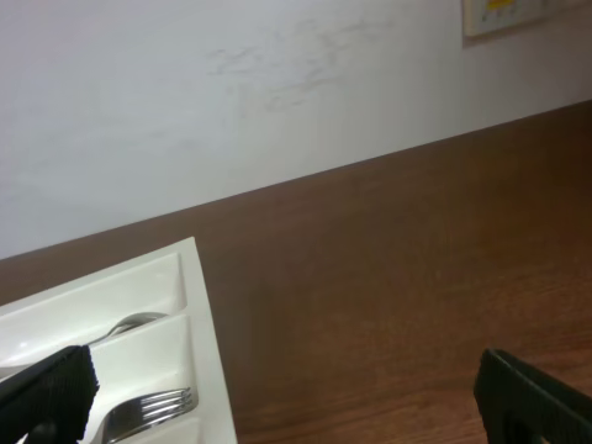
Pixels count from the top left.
What's the camera depth reading for point x=350, y=31?
approximately 20.8 inches
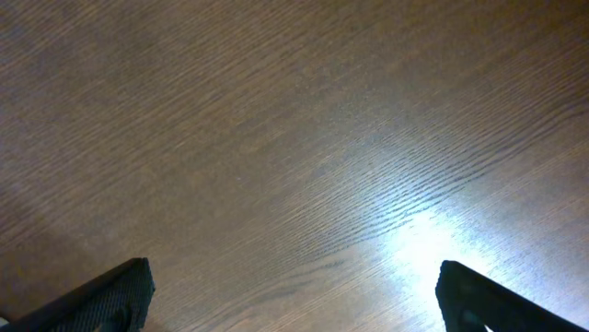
What's the camera depth reading for point x=588, y=227?
approximately 12.3 inches
